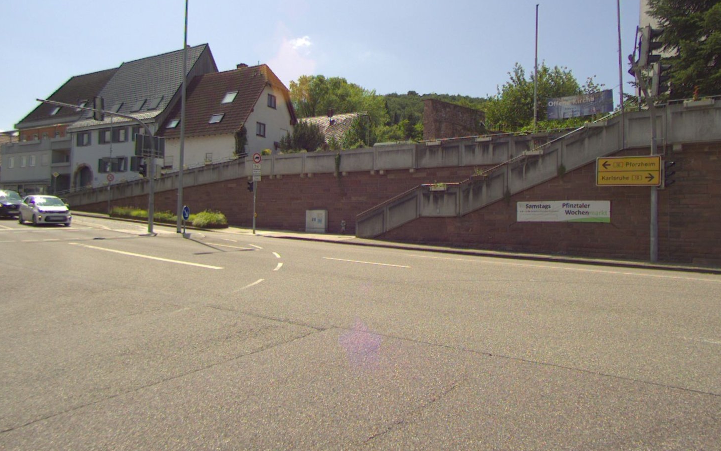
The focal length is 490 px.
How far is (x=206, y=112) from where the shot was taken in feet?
139

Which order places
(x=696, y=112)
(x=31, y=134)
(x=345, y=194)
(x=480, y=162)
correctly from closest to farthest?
(x=696, y=112), (x=480, y=162), (x=345, y=194), (x=31, y=134)

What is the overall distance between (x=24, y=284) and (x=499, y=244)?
17485 mm

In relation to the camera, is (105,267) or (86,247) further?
(86,247)

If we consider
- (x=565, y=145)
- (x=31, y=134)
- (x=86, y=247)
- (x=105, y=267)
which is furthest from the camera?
(x=31, y=134)

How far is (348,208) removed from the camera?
95.2 feet

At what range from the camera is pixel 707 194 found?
17206 mm

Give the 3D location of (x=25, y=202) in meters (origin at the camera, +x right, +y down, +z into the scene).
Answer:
(-17.14, -1.14, 24.53)

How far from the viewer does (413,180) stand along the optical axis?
87.4ft

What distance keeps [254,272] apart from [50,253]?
21.3 ft

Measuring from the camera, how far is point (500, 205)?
21243 millimetres

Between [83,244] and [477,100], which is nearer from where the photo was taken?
[83,244]

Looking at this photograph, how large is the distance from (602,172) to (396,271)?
1125 cm

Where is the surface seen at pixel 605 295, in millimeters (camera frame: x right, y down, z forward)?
(4154, 1130, 8560)

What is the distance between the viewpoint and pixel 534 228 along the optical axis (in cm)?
2046

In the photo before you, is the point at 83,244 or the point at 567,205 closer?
the point at 83,244

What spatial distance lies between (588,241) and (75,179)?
1988 inches

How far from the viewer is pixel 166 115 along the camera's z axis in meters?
45.2

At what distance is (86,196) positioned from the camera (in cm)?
4269

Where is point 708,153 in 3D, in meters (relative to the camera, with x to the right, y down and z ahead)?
(11.80, -2.35, 16.99)

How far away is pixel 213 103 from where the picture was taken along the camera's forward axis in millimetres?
42921

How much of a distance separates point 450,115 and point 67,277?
28.0m

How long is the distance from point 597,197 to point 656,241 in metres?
2.45
